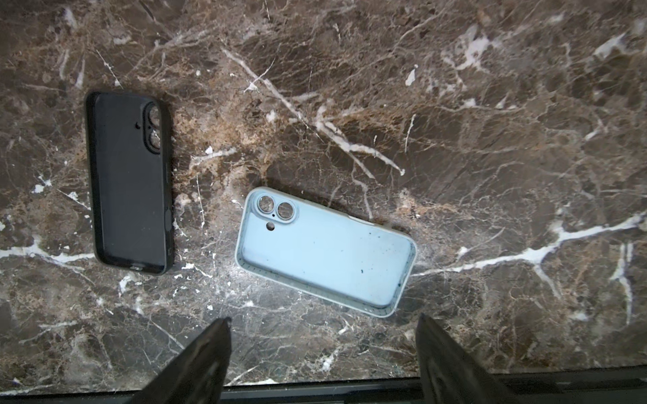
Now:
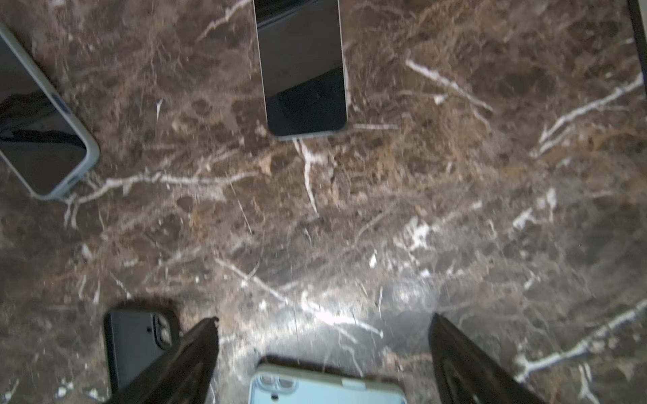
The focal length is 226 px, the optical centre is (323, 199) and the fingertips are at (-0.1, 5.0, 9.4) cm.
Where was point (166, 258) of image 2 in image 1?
[164, 39]
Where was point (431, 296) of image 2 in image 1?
[471, 134]
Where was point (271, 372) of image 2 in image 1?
[270, 192]
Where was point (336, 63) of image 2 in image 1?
out of view
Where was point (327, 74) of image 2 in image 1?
out of view
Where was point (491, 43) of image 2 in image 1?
out of view
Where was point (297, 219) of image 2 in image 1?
[328, 8]
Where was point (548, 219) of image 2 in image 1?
[642, 50]
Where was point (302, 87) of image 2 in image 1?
out of view
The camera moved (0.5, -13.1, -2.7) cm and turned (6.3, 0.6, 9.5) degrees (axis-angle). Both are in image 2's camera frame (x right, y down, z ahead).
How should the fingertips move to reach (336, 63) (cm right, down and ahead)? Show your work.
Match in image 1: out of view, so can't triangulate
Estimated depth: about 19.0 cm
Right of the camera: about 1.1 cm
Down from the camera: about -10.8 cm
Offset = (right, down, depth) - fingertips = (1.1, -10.8, 19.0) - (-0.1, 5.0, 9.4) = (1.2, -15.8, 9.6) cm
Would closing now pinch that exact spot? no
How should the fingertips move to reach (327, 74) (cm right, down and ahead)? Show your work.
Match in image 1: out of view, so can't triangulate
Estimated depth: about 19.2 cm
Right of the camera: about 0.3 cm
Down from the camera: about -10.0 cm
Offset = (right, down, depth) - fingertips = (0.3, -10.0, 19.2) - (-0.1, 5.0, 9.4) = (0.4, -15.0, 9.8) cm
Would closing now pinch that exact spot? no
